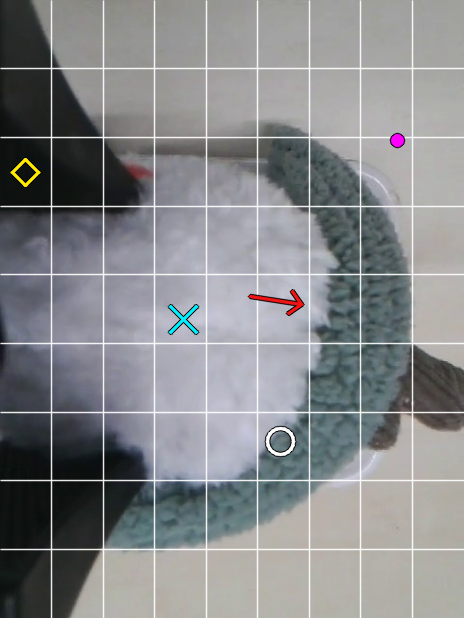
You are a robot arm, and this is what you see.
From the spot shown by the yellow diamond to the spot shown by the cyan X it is 0.040 m.
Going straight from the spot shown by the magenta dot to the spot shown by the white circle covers 0.219 m.
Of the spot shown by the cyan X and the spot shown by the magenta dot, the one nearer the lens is the spot shown by the cyan X.
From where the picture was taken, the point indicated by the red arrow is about 0.108 m away.
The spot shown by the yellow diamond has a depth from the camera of 0.069 m.
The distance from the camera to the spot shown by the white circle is 0.110 m.
